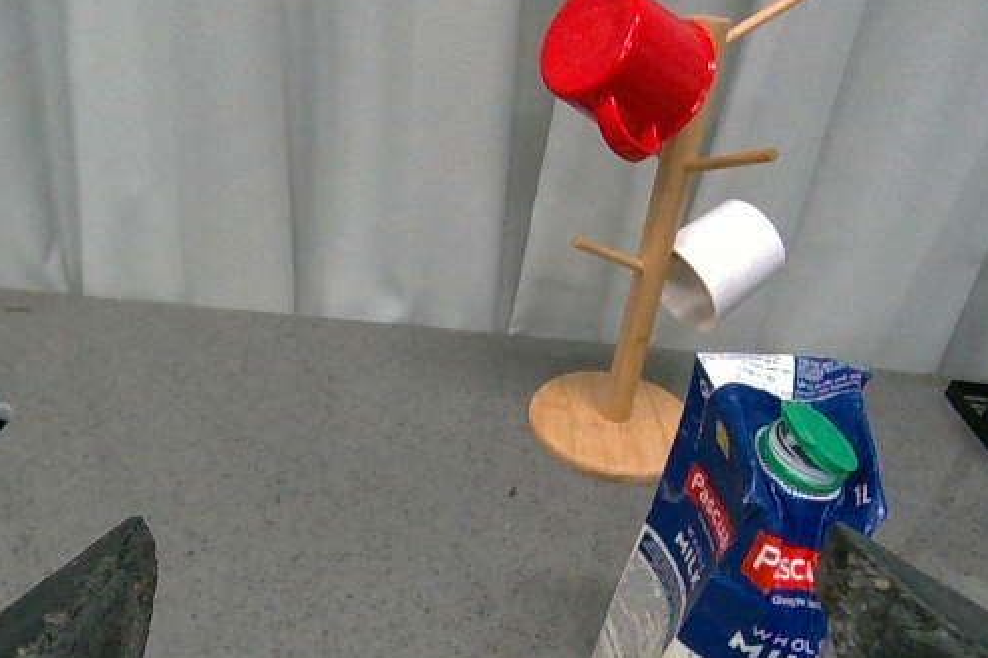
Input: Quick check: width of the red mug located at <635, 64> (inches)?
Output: 3.6 inches.
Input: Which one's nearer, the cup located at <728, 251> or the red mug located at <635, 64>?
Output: The red mug.
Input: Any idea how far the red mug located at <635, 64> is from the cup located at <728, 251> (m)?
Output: 0.166 metres.
